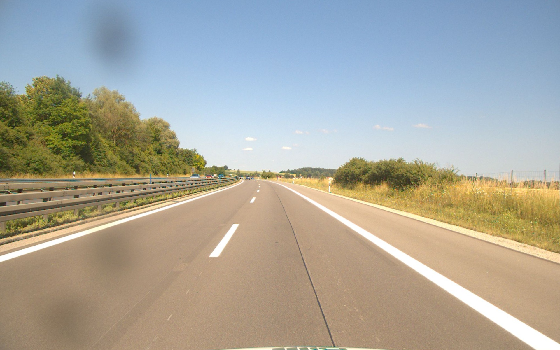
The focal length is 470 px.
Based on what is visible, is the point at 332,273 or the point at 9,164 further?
the point at 9,164

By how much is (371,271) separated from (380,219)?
31.6 feet

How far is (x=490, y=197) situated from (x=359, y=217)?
6.00m

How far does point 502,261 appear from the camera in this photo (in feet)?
28.7

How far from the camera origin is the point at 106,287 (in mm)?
6367

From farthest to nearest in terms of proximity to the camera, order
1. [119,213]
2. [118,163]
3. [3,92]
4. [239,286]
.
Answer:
[118,163], [3,92], [119,213], [239,286]

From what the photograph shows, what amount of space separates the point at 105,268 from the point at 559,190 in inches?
585

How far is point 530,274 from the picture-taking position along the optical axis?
759 cm

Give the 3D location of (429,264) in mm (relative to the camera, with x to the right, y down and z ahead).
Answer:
(2557, 1558, 8292)

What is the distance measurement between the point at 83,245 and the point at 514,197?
15.3 m

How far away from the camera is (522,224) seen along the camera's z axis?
15225 mm

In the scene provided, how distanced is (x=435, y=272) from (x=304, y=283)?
2.37 metres

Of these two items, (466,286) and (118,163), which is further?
(118,163)

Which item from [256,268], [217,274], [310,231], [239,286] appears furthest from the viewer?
[310,231]

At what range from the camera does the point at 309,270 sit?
767 cm

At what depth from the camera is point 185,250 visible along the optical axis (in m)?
9.46

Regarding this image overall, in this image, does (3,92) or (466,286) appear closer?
(466,286)

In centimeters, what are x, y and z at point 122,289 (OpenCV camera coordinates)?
(-212, 147, 618)

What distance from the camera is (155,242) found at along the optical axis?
10.5 metres

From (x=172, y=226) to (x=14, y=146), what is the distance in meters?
39.7

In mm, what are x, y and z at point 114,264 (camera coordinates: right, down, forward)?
(-2871, 1477, 7938)

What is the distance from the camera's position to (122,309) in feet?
17.4

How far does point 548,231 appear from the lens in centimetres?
1361
